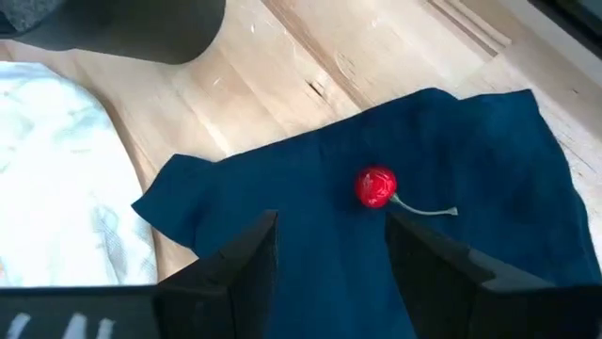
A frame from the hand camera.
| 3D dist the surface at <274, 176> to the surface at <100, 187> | 14.2 centimetres |
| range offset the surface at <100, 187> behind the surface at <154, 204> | 4.3 centimetres |
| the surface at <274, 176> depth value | 18.1 centimetres |
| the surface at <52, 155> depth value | 24.7 centimetres |
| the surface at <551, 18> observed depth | 14.6 centimetres |
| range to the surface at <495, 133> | 14.6 centimetres |
